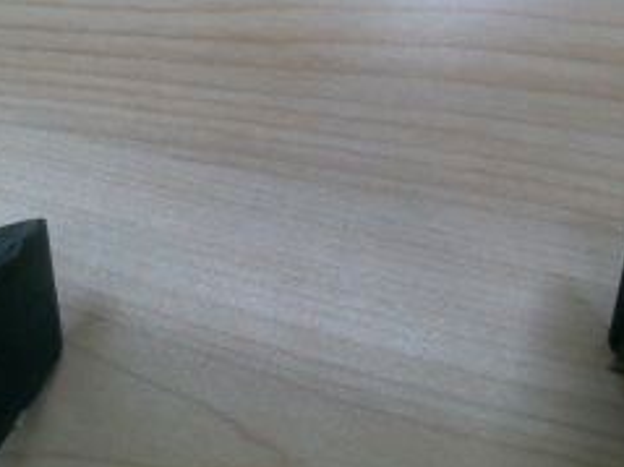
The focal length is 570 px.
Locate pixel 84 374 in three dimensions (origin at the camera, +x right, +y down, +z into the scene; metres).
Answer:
(-0.039, 0.024, 0.096)

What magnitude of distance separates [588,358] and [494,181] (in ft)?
0.12

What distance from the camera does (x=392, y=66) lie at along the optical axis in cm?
12.5

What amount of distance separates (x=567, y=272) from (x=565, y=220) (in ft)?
0.04

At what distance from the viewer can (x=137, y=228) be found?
0.353ft

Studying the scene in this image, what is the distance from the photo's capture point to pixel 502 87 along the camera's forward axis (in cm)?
12.4

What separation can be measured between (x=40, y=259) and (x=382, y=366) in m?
0.06

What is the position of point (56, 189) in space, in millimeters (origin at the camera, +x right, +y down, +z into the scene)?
(-51, -9, 110)

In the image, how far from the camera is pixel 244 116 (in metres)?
0.12

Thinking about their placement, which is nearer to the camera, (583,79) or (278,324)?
(278,324)

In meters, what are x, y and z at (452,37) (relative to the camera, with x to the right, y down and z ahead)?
(0.032, -0.045, 0.129)

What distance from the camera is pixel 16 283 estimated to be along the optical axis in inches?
2.90

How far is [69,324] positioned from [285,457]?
44 mm

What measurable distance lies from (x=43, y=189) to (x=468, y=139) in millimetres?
87

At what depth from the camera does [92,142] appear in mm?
115

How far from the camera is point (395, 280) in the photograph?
0.10 m

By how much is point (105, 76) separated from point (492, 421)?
0.338 feet

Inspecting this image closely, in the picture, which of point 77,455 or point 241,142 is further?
point 241,142

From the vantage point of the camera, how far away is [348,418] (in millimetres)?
95

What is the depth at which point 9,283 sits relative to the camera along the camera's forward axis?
72 millimetres
